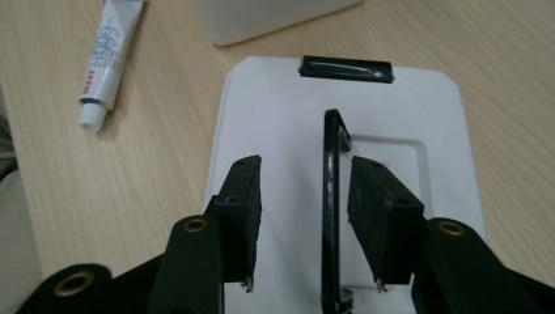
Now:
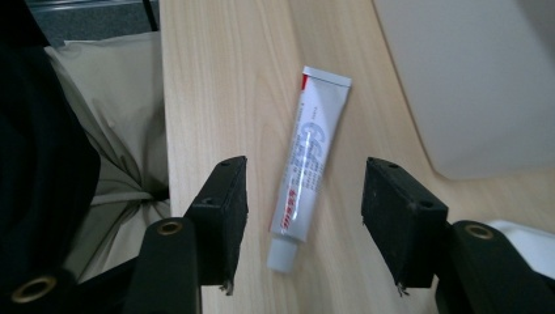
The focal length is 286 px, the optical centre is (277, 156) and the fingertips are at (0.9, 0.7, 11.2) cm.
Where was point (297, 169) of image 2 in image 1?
[95, 57]
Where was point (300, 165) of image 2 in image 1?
[98, 54]
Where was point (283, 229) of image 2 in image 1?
[84, 95]
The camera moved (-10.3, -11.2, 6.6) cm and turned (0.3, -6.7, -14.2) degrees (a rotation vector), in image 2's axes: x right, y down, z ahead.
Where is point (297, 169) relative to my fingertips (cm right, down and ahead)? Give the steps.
Match in image 1: (95, 57)
Lens distortion: small
Corrected for the turn = (95, 57) rotated by (-0.3, 6.7, 14.2) degrees = (166, 29)
Shift in y = 29 - 169 = -140 px
Pixels from centre = 29 - 156 = -127 px
Depth = (focal length · move down - pixels from centre · move ahead) / shift = (286 · (-11.2) - (-127) · 6.6) / (-140) = (-3203.2 - (-838.2)) / (-140) = -2365 / (-140) = 16.9 cm
Right of the camera = (x - centre x) · depth / focal length = (297 - 277) · 16.9 / 286 = 1.2 cm
Down from the camera = (y - centre y) · depth / focal length = (169 - 156) · 16.9 / 286 = 0.8 cm
From the fingertips = (right, down, depth) - fingertips = (1.2, 0.8, 16.9) - (0.9, 0.7, 11.2) = (0.3, 0.1, 5.7) cm
Between the fingers? no
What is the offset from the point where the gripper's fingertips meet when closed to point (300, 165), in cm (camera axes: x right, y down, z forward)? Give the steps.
Match in image 1: (98, 54)
Lens distortion: small
Corrected for the turn = (98, 54) rotated by (-0.3, 6.7, 14.2) degrees = (169, 27)
Shift in y = 27 - 165 = -138 px
Pixels from centre = 27 - 156 = -129 px
Depth = (focal length · move down - pixels from centre · move ahead) / shift = (286 · (-11.2) - (-129) · 6.6) / (-138) = (-3203.2 - (-851.4)) / (-138) = -2351.8 / (-138) = 17.0 cm
Right of the camera = (x - centre x) · depth / focal length = (300 - 277) · 17.0 / 286 = 1.4 cm
Down from the camera = (y - centre y) · depth / focal length = (165 - 156) · 17.0 / 286 = 0.5 cm
From the fingertips = (right, down, depth) - fingertips = (1.4, 0.5, 17.0) - (0.9, 0.7, 11.2) = (0.5, -0.2, 5.8) cm
Between the fingers? no
